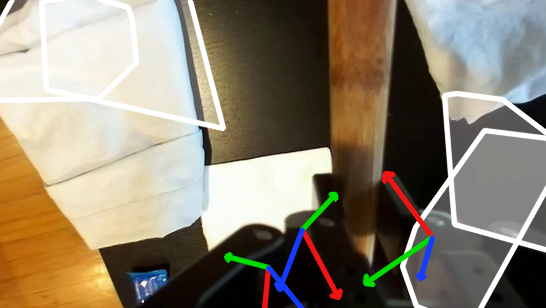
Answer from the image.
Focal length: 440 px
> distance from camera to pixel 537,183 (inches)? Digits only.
20
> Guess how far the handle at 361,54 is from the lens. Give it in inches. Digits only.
5
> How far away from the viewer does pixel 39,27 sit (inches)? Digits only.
18
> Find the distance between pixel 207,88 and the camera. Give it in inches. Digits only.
19
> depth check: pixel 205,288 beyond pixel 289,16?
No.
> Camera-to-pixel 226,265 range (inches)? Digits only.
4
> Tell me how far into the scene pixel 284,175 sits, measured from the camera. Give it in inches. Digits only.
20
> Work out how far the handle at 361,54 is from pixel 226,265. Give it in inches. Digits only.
3
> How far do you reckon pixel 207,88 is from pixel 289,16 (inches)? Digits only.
5
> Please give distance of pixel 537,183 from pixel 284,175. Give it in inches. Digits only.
11
